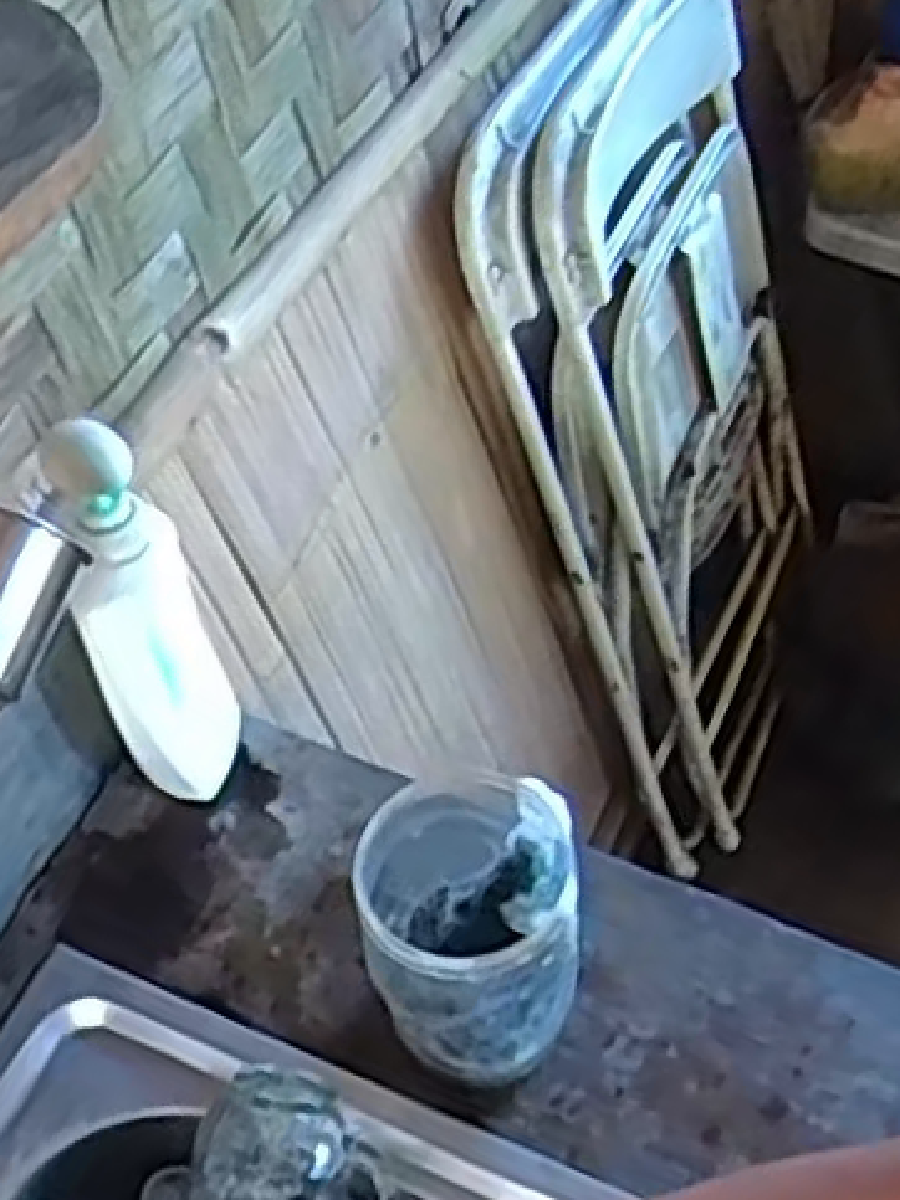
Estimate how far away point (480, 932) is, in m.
0.65
